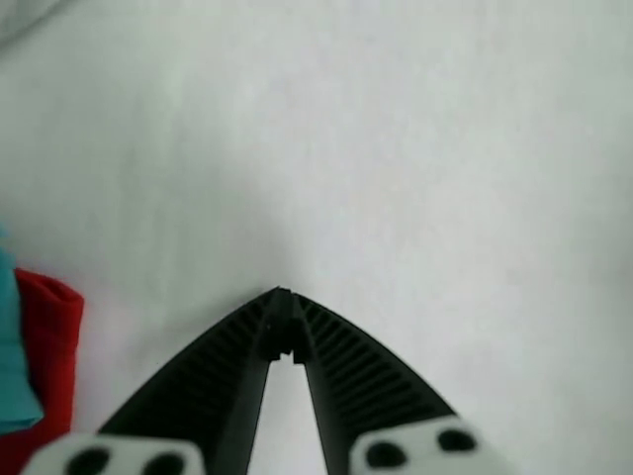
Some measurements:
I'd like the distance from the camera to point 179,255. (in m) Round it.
0.15 m
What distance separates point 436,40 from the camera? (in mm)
137 mm
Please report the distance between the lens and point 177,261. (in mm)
146 mm
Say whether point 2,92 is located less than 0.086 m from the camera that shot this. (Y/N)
N
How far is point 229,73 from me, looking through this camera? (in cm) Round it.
14 cm
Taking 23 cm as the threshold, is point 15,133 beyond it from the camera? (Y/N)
N
